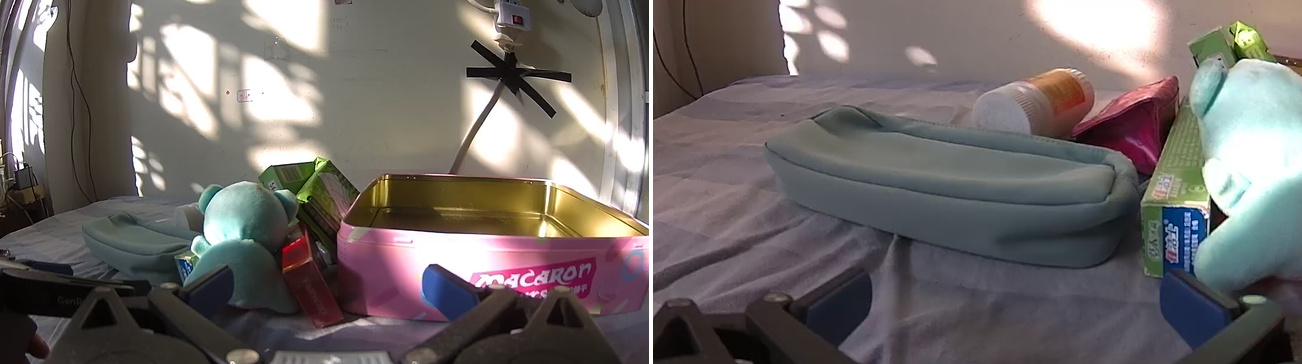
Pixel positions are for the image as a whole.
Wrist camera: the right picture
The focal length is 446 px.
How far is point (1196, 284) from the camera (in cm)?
11.3
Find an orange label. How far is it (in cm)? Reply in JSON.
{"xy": [1063, 90], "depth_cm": 32.2}
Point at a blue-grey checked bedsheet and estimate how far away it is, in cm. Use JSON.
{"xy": [697, 203], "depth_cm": 24.4}
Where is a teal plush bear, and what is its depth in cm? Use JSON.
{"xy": [1269, 168], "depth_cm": 16.5}
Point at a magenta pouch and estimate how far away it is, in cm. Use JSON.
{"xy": [1133, 124], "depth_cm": 28.2}
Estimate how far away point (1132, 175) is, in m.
0.220
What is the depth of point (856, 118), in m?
0.295
